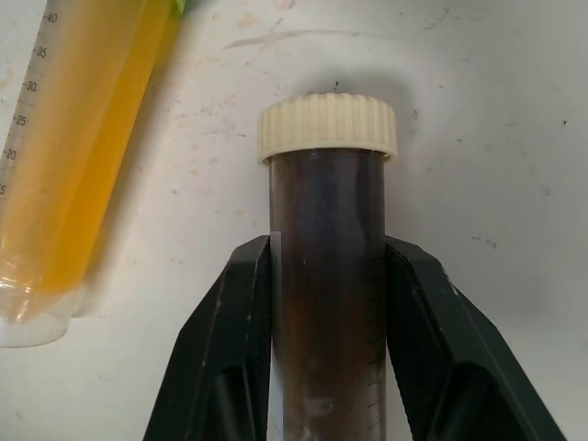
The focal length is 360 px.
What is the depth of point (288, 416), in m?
0.082
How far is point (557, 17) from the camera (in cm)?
9.7
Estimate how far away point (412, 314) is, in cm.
7.1
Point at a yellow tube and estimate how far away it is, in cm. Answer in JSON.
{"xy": [76, 201], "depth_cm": 10.6}
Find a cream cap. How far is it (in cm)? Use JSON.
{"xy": [329, 119], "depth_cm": 7.7}
